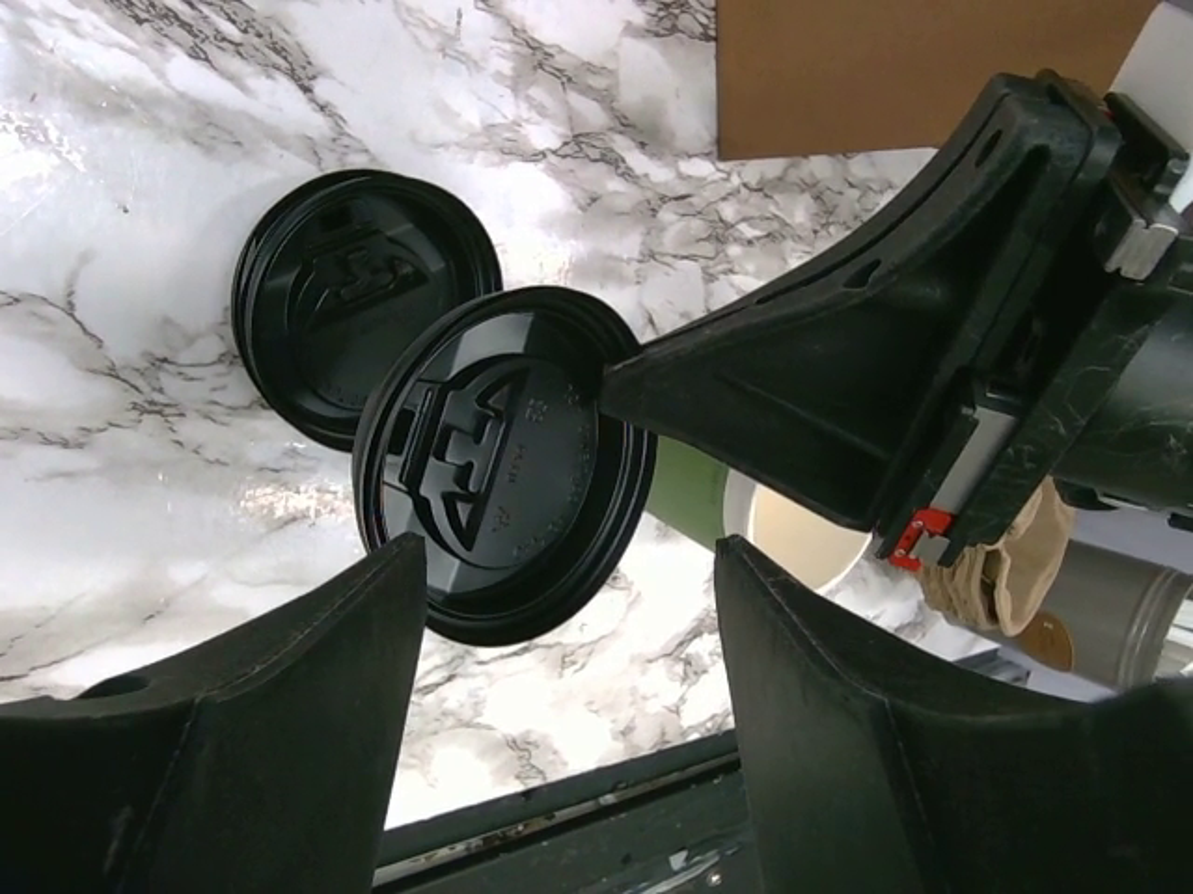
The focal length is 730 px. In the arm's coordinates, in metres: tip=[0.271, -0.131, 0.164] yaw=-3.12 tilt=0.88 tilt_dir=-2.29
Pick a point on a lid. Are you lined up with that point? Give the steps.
Lid: pixel (487, 455)
Spot straight below the gripper: (462, 494)
Error right in the picture ≈ 0.008 m
Error up in the picture ≈ 0.008 m
Picture right, in the arm's axes = (cos(yaw), sin(yaw)) = (cos(-3.12), sin(-3.12)) = (-1.000, -0.022)
Picture up, in the arm's axes = (-sin(yaw), cos(yaw)) = (0.022, -1.000)
Move = error right * picture right + error up * picture up = 0.008 * (-1.000, -0.022) + 0.008 * (0.022, -1.000) = (-0.008, -0.008) m
Goal = tip + move = (0.271, -0.131) + (-0.008, -0.008) = (0.263, -0.139) m
Distance to move = sqrt((-0.008)^2 + (-0.008)^2) = 0.011 m
Lined up (within 0.02 m)? 0.011 < 0.02, so yes
